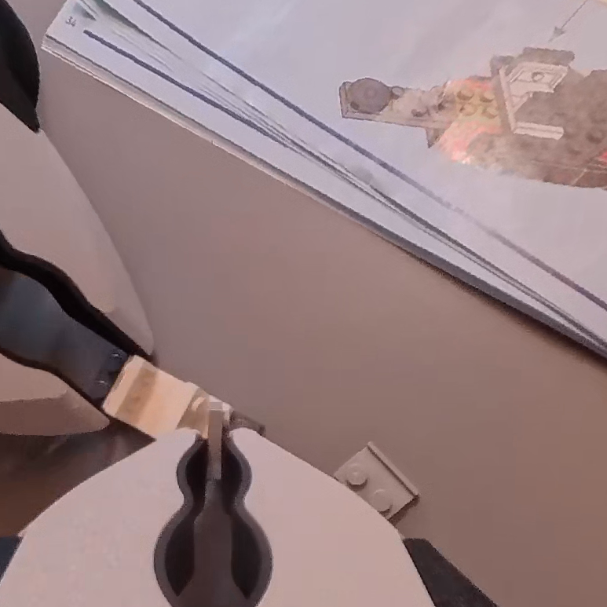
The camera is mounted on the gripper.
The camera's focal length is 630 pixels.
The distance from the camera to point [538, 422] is 6 inches.
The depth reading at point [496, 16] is 7 inches.
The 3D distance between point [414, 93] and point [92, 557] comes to 6 inches.
